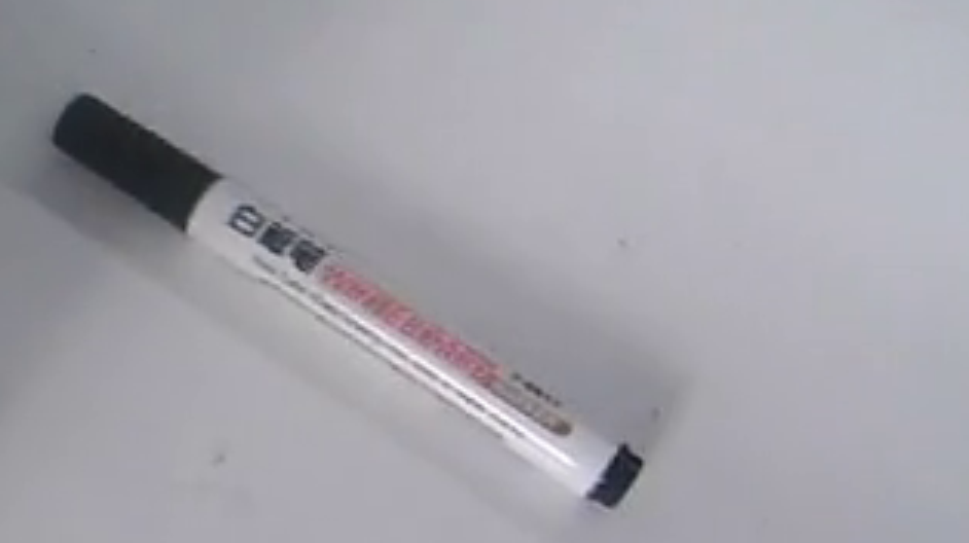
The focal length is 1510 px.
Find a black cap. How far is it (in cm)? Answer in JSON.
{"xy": [118, 149], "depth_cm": 31.0}
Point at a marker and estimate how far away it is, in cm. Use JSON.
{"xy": [270, 248], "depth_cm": 30.5}
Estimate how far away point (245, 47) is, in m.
0.350
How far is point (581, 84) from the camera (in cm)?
35.7
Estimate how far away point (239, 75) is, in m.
0.345
